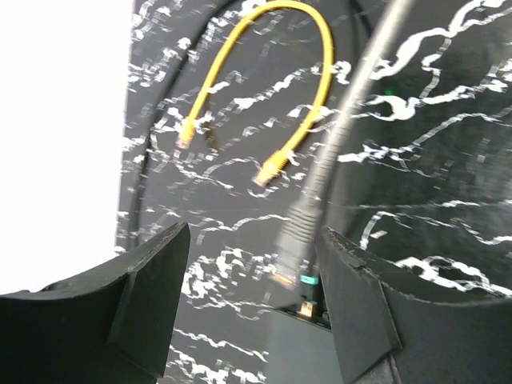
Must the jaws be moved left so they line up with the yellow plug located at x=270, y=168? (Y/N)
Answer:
N
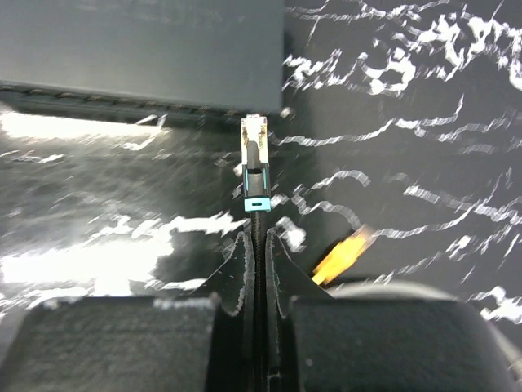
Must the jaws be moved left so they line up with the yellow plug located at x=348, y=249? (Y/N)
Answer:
N
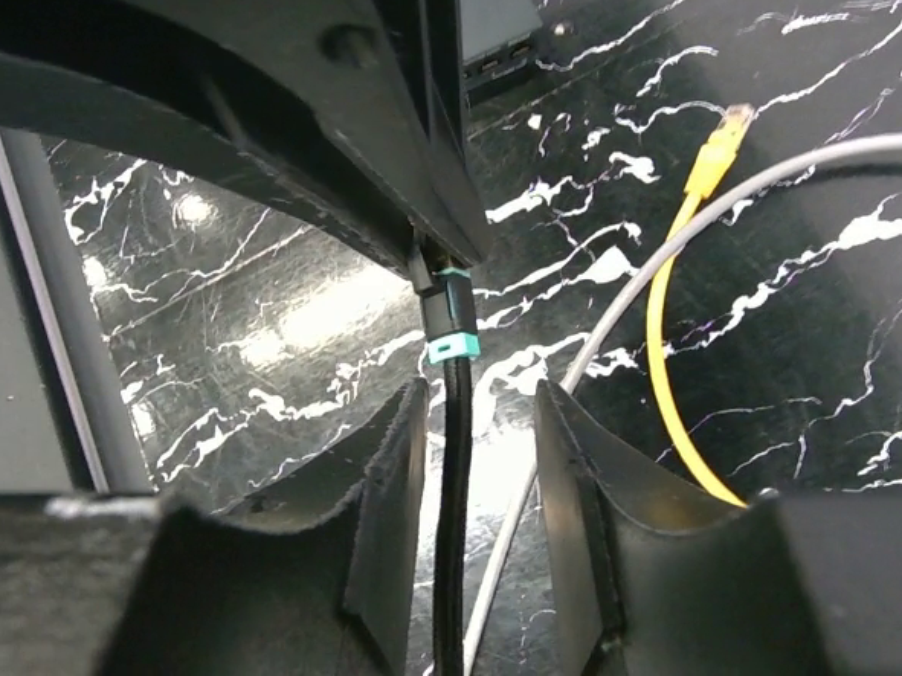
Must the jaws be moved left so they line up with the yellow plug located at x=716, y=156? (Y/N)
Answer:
N
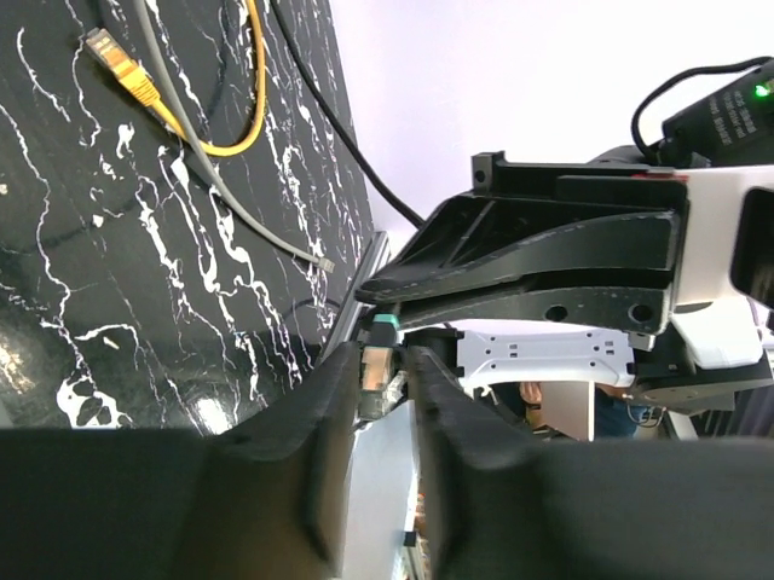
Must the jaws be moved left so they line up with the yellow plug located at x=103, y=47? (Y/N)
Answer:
Y
